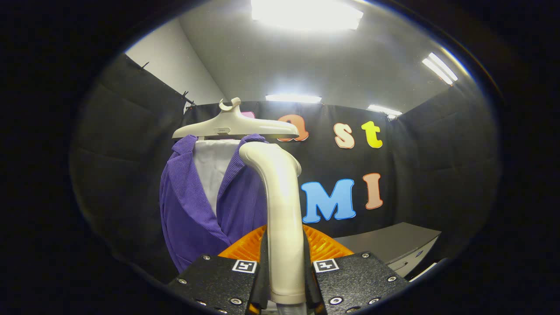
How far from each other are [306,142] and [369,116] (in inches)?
27.39

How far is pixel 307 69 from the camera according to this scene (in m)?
1.880

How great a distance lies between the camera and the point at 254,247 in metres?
0.087

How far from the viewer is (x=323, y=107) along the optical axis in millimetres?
1036

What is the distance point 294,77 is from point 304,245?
8.908 feet

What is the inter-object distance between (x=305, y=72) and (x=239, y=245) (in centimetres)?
264.6

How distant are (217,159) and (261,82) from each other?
2599 mm

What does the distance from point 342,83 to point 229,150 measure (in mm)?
2754

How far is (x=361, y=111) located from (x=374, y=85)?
1.834 m

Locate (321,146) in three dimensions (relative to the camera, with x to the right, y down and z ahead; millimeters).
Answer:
(241, -124, 923)

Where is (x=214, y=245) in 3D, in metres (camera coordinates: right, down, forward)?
(-0.151, 0.203, 0.231)

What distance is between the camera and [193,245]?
225 mm

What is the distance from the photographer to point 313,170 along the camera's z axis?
34.24 inches

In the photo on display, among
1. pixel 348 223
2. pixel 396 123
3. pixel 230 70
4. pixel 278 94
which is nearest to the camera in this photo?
pixel 348 223

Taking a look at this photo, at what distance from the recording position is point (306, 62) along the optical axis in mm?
1698

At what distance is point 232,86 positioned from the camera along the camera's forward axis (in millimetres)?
2292

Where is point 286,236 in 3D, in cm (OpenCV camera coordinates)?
(0.1, 6.5, 9.6)

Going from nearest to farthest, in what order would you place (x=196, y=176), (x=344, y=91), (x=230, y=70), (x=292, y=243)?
(x=292, y=243), (x=196, y=176), (x=230, y=70), (x=344, y=91)

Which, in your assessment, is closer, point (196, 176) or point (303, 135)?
point (196, 176)

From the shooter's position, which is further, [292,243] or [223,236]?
[223,236]

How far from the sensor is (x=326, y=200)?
810 millimetres

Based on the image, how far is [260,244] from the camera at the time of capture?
92 millimetres

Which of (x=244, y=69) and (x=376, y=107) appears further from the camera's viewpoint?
(x=376, y=107)
